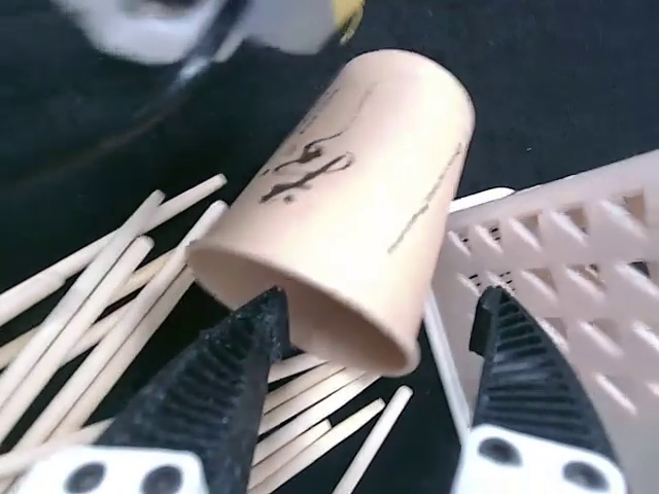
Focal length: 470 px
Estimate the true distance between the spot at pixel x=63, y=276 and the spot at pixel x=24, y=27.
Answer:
3.4 inches
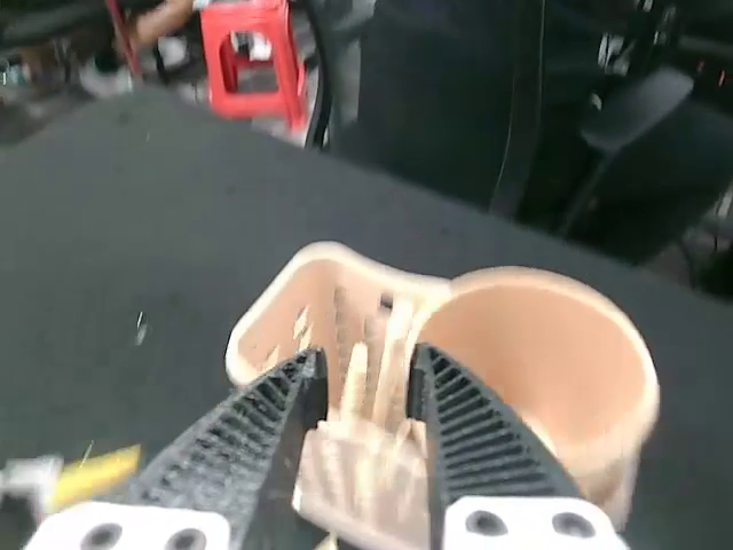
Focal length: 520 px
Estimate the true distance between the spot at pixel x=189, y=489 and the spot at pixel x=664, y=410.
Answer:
13.4 inches
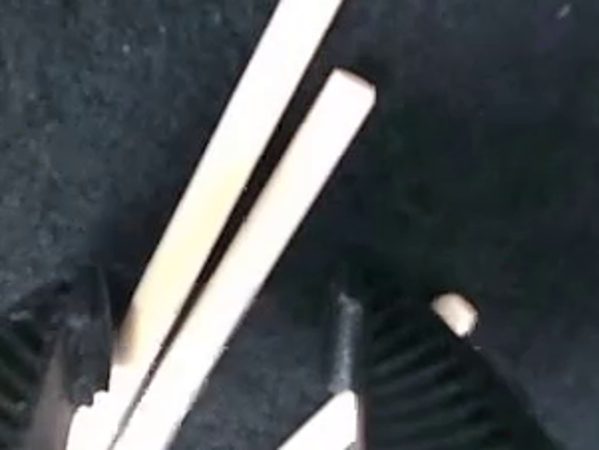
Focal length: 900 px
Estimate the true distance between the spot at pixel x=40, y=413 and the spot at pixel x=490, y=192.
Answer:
2.4 inches
